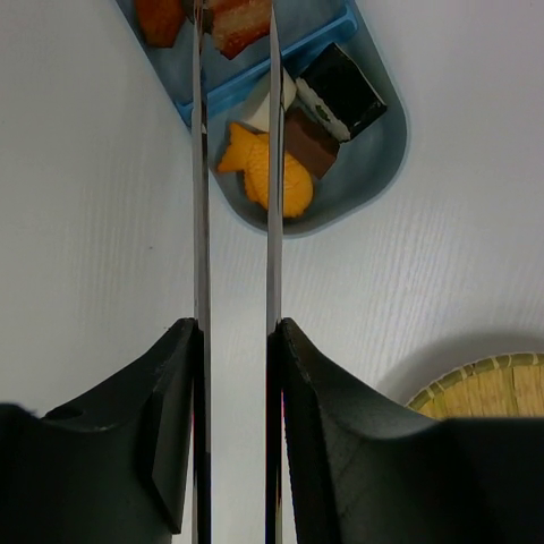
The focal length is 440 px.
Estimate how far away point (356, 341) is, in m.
0.29
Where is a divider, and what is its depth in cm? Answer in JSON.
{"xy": [255, 77], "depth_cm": 22.5}
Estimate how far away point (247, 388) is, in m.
0.30
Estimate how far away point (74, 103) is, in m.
0.26
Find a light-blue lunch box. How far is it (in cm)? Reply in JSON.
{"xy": [376, 170], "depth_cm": 24.5}
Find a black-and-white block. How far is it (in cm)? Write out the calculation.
Position in the image: (340, 91)
Edge pixels: (311, 64), (364, 128)
Size in the image = sqrt((364 - 311)^2 + (128 - 64)^2) = 83 px
Real size ≈ 4.0 cm
Distance from the camera = focal length * real size / size in the image = 440 * 4.0 / 83 = 21.2 cm
